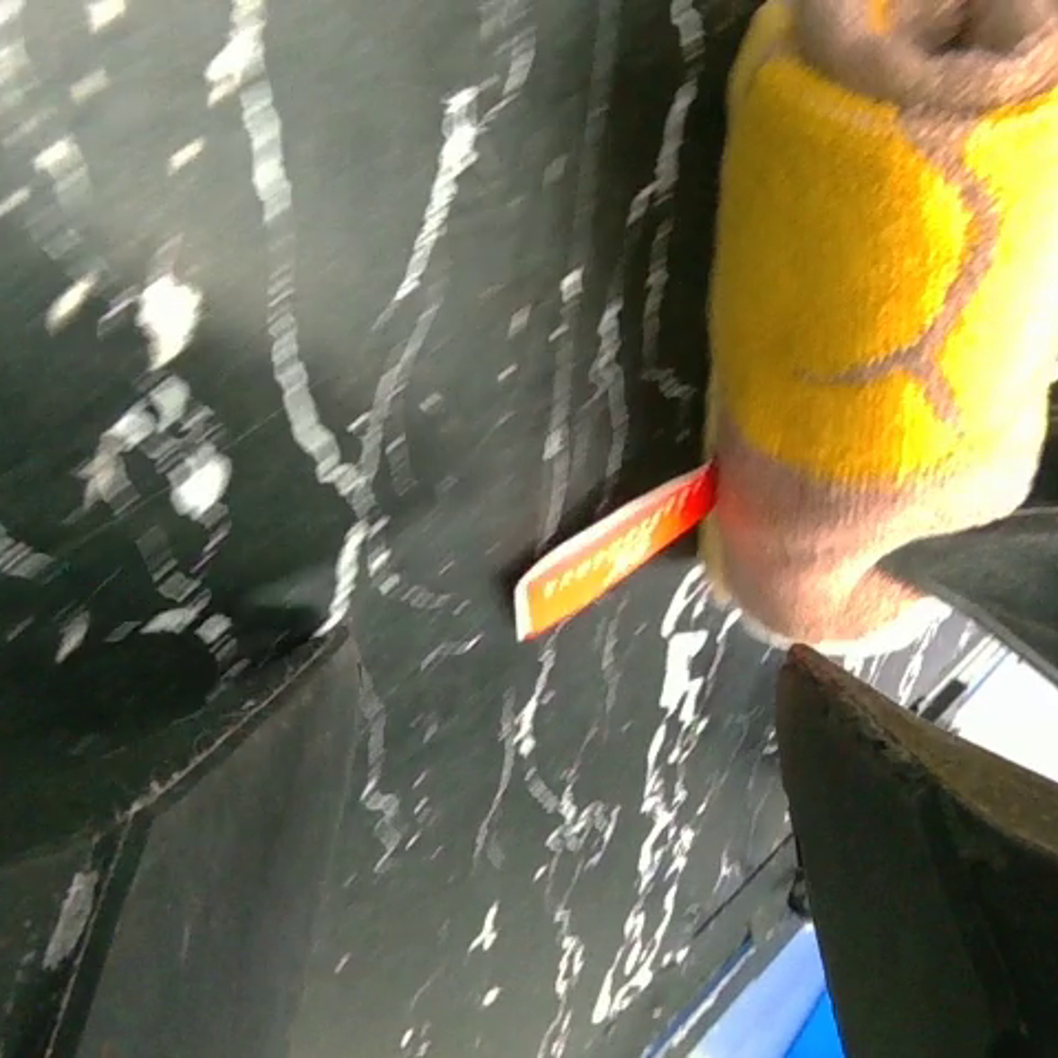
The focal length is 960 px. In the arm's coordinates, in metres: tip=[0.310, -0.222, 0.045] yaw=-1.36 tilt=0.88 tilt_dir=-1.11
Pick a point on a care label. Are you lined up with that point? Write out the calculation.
Care label: pixel (600, 556)
Going straight down, the gripper lands at: (437, 580)
Gap right in the image ~ 0.039 m
Gap up in the image ~ -0.019 m (measured parallel to the ground, though from here the point appears above the landing spot)
Image right, in the arm's axes = (cos(yaw), sin(yaw)) = (cos(-1.36), sin(-1.36)) = (0.209, -0.978)
Image up, in the arm's axes = (-sin(yaw), cos(yaw)) = (0.978, 0.209)
Move = gap right * image right + gap up * image up = 0.039 * (0.209, -0.978) + (-0.019) * (0.978, 0.209) = (-0.010, -0.042) m
New position = tip + move = (0.310, -0.222) + (-0.010, -0.042) = (0.300, -0.264) m
Length of the move = sqrt((-0.010)**2 + (-0.042)**2) = 0.043 m
Lined up (within 0.02 m)? 0.043 >= 0.02, so no
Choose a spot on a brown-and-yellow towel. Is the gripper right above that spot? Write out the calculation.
Brown-and-yellow towel: pixel (918, 109)
Going straight down, the gripper lands at: (437, 580)
Gap right in the image ~ 0.058 m
Gap up in the image ~ 0.071 m
Image right, in the arm's axes = (cos(yaw), sin(yaw)) = (cos(-1.36), sin(-1.36)) = (0.209, -0.978)
Image up, in the arm's axes = (-sin(yaw), cos(yaw)) = (0.978, 0.209)
Move = gap right * image right + gap up * image up = 0.058 * (0.209, -0.978) + 0.071 * (0.978, 0.209) = (0.082, -0.042) m
New position = tip + move = (0.310, -0.222) + (0.082, -0.042) = (0.392, -0.264) m
Length of the move = sqrt(0.082**2 + (-0.042)**2) = 0.092 m
Lined up (within 0.02 m)? 0.092 >= 0.02, so no
